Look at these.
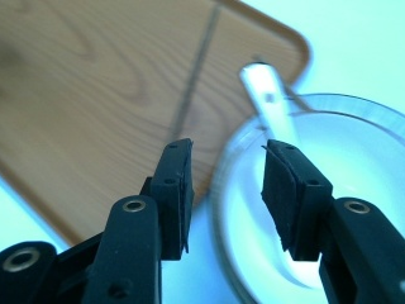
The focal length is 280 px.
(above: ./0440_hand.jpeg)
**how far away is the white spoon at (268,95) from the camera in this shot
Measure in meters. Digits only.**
0.144

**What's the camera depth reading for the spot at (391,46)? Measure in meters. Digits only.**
0.273

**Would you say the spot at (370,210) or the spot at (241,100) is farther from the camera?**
spot at (241,100)

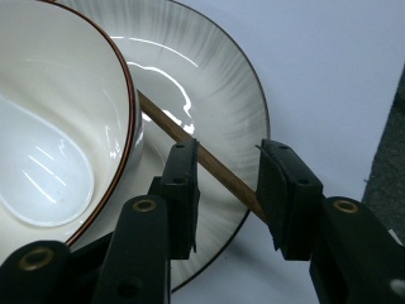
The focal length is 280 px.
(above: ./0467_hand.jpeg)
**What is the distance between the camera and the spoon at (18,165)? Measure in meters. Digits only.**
0.130

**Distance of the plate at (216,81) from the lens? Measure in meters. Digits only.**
0.165

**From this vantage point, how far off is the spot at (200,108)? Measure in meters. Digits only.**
0.167

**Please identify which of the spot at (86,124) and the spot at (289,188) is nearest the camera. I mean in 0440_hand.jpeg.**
spot at (289,188)

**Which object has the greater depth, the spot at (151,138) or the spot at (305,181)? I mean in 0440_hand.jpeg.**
spot at (151,138)

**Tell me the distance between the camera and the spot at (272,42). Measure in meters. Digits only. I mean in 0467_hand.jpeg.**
0.197

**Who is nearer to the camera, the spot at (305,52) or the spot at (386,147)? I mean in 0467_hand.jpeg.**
spot at (305,52)

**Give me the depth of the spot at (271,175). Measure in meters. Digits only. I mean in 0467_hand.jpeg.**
0.088

